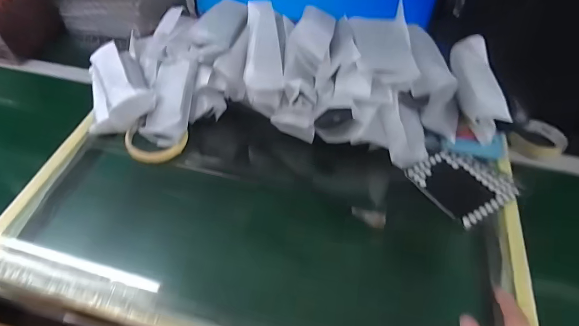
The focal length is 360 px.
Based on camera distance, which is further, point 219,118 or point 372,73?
point 219,118

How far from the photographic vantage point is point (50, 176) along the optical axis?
45.3 cm

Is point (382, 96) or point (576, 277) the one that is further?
point (576, 277)

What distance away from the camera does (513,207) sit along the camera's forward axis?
1.454ft

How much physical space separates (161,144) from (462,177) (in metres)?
0.407

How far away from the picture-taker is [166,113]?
490mm

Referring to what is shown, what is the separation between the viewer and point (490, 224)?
1.411 feet

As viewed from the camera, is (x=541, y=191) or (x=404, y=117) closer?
(x=404, y=117)

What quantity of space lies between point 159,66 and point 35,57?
49.1cm

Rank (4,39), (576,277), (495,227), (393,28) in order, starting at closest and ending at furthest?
(495,227) < (393,28) < (4,39) < (576,277)

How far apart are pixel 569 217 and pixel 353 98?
150.4cm

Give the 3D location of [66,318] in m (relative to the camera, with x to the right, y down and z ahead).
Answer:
(-0.288, 0.200, 0.425)

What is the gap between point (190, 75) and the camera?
1.657ft

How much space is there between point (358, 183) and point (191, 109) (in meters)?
0.266

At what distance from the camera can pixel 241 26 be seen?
518 millimetres

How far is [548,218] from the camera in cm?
156.4

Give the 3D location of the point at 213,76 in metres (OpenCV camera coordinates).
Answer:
(-0.110, -0.122, 0.502)

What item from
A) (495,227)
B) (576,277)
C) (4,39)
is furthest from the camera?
(576,277)

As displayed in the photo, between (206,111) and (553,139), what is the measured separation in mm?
592

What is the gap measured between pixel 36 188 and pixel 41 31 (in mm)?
547

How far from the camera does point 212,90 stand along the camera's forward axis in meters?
0.518

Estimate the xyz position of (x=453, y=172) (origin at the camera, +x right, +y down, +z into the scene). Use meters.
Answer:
(0.208, 0.013, 0.479)

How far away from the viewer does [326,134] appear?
1.610ft
